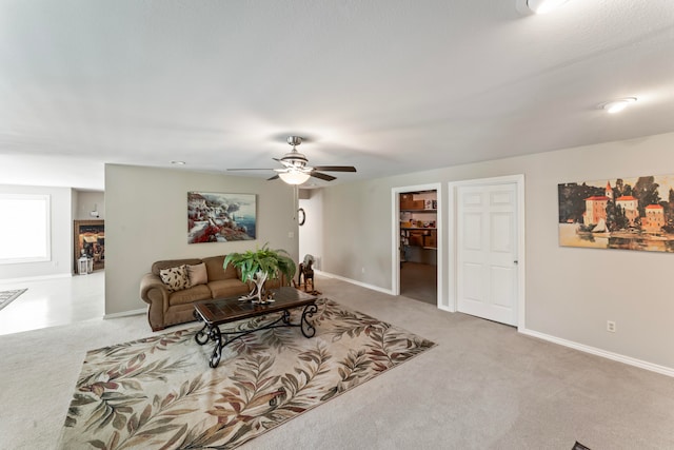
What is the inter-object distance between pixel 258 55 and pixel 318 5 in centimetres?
49

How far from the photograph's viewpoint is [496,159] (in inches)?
155

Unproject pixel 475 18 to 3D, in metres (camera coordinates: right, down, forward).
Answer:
(0.60, -0.90, 1.18)

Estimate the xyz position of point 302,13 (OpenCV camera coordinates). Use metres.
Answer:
(-0.15, -0.91, 1.16)

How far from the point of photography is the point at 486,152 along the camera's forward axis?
354cm

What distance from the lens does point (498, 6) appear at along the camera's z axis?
1.11 metres

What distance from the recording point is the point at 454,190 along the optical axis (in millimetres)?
4496

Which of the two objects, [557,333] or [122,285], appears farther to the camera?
[122,285]

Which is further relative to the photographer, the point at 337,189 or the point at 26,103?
the point at 337,189

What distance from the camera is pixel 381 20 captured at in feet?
3.91

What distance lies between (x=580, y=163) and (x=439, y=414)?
327 cm

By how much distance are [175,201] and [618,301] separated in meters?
6.49

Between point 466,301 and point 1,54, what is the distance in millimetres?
5398

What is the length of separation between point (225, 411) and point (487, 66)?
121 inches

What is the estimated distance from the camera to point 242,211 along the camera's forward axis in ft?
18.3

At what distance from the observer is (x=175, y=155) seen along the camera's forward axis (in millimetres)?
3740

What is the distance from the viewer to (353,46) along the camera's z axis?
4.51ft

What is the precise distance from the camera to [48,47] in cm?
137

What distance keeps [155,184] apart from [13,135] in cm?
190

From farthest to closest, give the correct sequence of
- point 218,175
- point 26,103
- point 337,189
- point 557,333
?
point 337,189, point 218,175, point 557,333, point 26,103

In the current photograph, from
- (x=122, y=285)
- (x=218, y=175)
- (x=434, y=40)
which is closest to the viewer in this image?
(x=434, y=40)

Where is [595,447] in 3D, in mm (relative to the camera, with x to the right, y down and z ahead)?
(1791, 1539, 1874)
